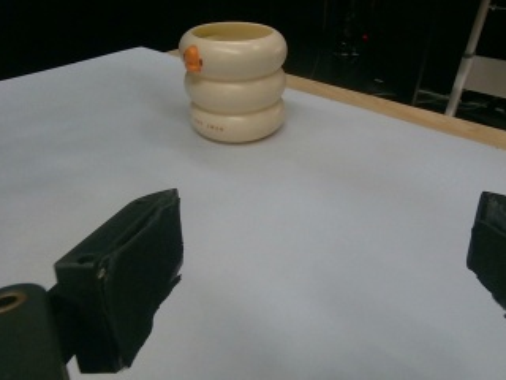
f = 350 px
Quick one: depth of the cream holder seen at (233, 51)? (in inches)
about 11.6 inches
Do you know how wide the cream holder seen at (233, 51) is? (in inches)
about 3.8 inches
